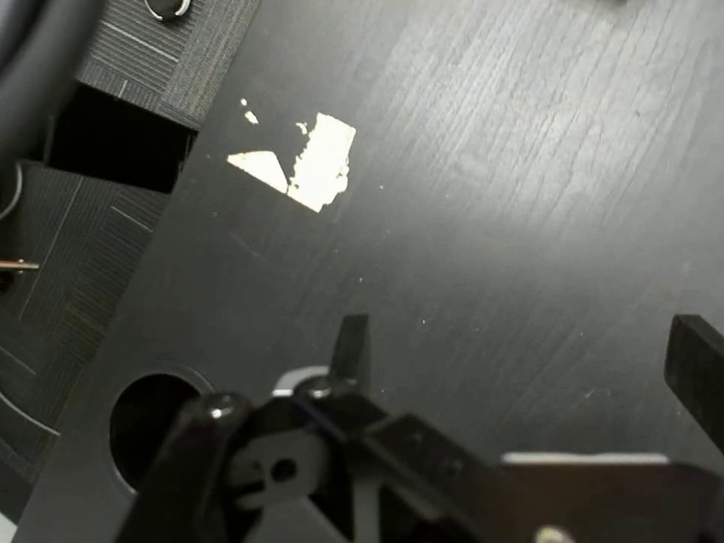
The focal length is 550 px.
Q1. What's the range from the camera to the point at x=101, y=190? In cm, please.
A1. 134.7 centimetres.

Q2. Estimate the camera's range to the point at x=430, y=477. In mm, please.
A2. The depth is 82 millimetres.

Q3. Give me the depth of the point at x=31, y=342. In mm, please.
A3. 1417 millimetres.

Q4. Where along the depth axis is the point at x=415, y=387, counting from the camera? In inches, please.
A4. It's roughly 11.2 inches from the lens.

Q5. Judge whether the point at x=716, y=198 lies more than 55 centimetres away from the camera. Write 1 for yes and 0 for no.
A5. 0

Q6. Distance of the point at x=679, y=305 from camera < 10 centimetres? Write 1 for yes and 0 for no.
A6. 0

